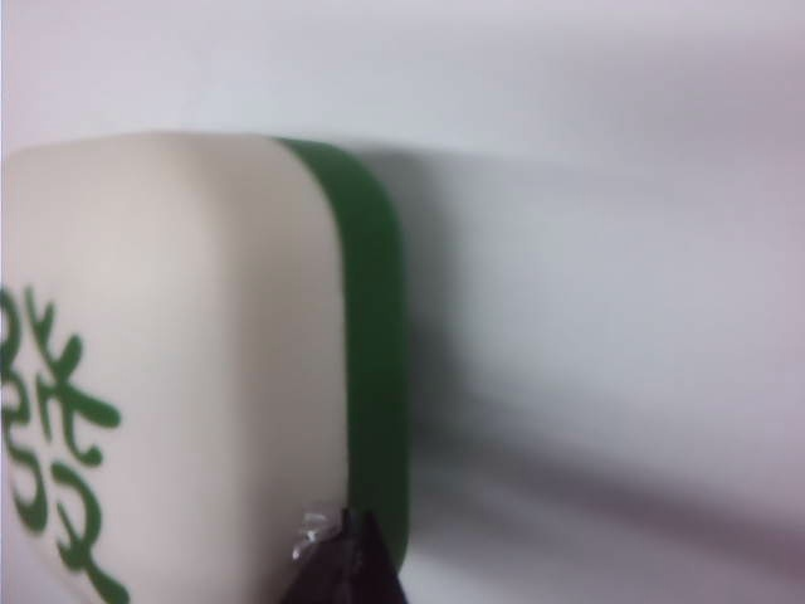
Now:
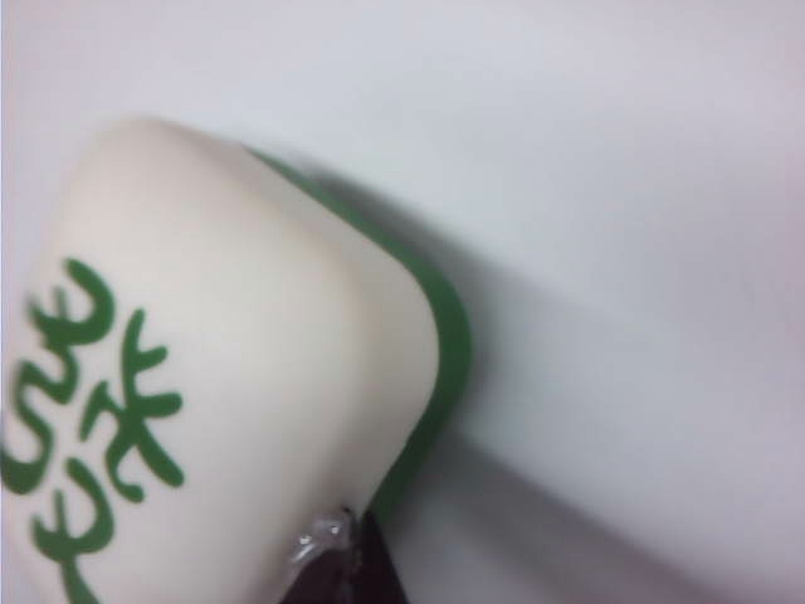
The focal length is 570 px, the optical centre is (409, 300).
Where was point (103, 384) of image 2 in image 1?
moved
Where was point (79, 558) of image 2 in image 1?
moved
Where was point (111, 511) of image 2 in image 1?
moved
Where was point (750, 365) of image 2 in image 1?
out of view
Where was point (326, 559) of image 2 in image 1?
on the gripper
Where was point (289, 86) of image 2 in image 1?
out of view
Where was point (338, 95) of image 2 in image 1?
out of view
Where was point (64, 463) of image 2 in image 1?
moved
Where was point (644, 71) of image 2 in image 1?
out of view
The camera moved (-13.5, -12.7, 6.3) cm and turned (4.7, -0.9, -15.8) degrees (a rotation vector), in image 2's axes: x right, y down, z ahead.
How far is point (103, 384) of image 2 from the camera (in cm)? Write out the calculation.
Match in image 1: it moved, so can't triangulate
Estimated depth ≈ 10.3 cm
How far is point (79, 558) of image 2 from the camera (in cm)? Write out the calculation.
Match in image 1: it moved, so can't triangulate
Estimated depth ≈ 10.7 cm
